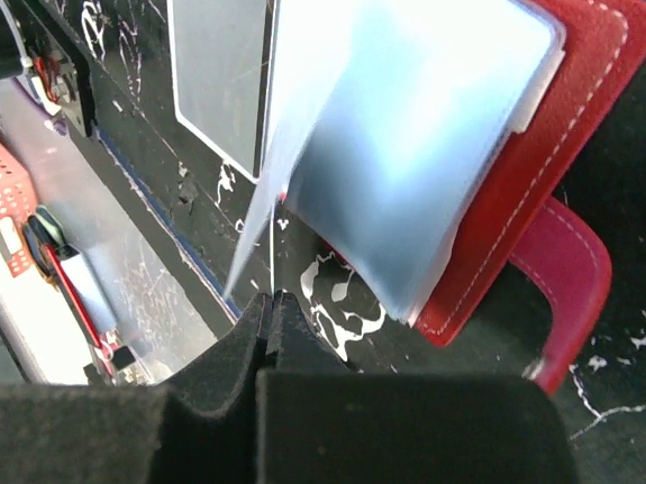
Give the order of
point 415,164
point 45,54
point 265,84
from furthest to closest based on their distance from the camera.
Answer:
point 45,54 > point 265,84 > point 415,164

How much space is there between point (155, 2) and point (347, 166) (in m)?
0.13

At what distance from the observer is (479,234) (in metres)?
0.13

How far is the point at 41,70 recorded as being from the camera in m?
0.36

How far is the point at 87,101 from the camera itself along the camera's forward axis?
13.11 inches

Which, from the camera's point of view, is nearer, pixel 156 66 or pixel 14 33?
pixel 156 66

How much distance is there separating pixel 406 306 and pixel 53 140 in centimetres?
45.3

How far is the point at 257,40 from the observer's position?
0.16 metres

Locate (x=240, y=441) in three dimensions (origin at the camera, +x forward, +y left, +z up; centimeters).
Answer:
(6.6, 1.1, -2.8)

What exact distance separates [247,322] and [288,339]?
1.6 centimetres

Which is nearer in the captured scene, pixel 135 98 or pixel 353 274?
pixel 353 274

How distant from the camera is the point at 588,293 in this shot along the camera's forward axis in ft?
0.37

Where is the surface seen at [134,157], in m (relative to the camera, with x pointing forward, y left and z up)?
(0.319, 0.127, 0.056)

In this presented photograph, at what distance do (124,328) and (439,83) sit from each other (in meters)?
0.62

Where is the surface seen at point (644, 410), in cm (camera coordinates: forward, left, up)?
(11.9, -7.7, -4.0)

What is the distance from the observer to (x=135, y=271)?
0.44 metres

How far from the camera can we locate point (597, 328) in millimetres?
120

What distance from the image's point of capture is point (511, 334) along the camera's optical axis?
0.14 m

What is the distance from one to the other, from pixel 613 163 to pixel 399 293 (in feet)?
0.22

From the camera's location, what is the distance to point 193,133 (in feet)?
0.75

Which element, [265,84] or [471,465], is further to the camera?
[265,84]

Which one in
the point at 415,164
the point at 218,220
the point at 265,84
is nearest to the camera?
the point at 415,164
